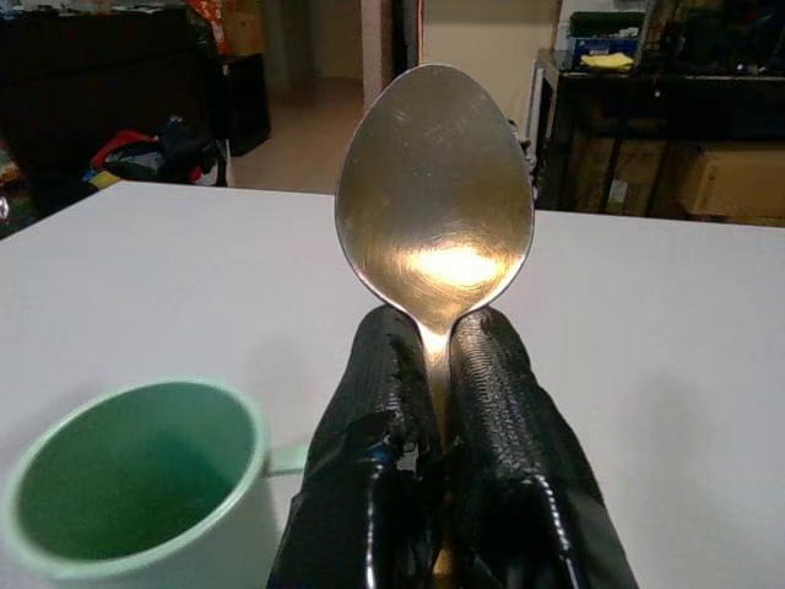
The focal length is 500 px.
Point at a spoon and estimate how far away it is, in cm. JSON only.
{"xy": [434, 215], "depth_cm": 11.3}
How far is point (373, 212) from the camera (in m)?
0.114
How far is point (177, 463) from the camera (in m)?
0.205
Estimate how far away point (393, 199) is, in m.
0.114
